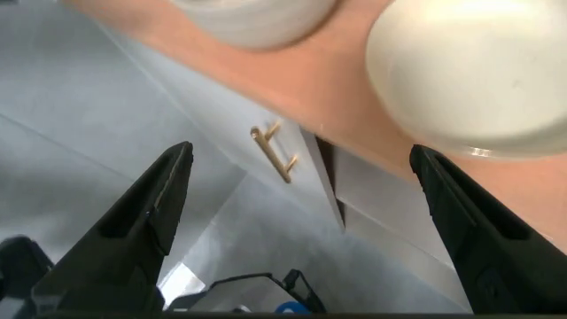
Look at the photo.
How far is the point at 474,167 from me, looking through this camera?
18.4 centimetres
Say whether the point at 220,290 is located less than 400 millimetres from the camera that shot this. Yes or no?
no
